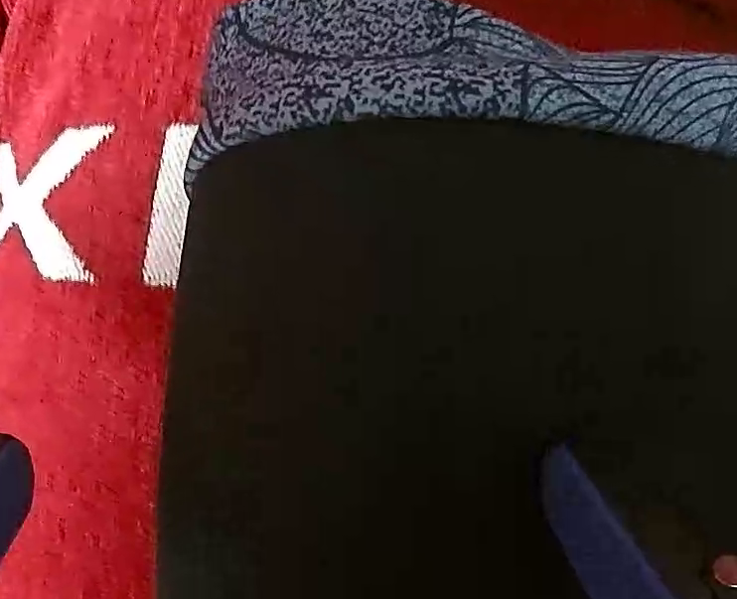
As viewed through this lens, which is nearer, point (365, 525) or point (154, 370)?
point (365, 525)

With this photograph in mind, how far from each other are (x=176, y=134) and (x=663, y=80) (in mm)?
138

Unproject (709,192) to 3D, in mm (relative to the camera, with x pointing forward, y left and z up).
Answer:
(126, -81, 23)

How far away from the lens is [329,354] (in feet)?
0.362

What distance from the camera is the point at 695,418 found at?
0.398ft

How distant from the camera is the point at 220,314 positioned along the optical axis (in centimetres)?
11.4

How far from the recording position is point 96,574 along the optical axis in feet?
0.502

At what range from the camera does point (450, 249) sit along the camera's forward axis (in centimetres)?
11.5

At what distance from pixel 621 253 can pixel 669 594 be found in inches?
2.80

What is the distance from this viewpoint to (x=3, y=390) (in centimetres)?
16.5

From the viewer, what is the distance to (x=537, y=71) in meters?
0.112

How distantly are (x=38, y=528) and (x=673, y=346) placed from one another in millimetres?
177

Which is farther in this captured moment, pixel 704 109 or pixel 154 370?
pixel 154 370

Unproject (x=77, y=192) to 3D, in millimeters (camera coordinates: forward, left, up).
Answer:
(174, 90, 33)

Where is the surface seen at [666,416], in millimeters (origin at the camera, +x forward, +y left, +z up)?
(120, -65, -26)

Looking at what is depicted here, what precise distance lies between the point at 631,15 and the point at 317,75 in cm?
17.2

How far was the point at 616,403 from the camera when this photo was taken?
0.118 metres

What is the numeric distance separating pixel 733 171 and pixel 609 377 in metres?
0.062

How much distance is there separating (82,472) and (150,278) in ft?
0.200

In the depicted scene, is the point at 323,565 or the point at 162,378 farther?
the point at 162,378

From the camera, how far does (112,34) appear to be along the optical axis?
0.597 feet
